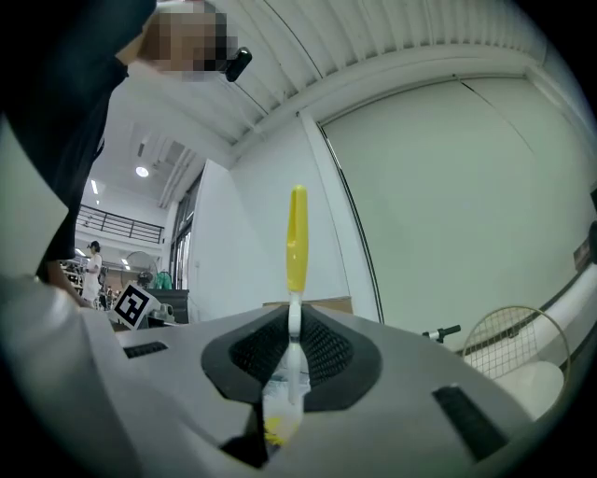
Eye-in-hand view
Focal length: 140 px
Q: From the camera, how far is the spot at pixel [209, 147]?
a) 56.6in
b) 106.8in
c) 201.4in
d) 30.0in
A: a)
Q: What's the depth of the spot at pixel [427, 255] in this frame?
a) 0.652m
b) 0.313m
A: a)
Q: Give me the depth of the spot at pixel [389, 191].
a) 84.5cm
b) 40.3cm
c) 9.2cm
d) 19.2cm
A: a)
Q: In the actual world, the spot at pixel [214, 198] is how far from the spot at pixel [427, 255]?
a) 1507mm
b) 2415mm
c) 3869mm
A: b)
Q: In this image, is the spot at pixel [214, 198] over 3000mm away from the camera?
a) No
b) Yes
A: a)
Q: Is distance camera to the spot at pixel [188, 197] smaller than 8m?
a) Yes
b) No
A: a)
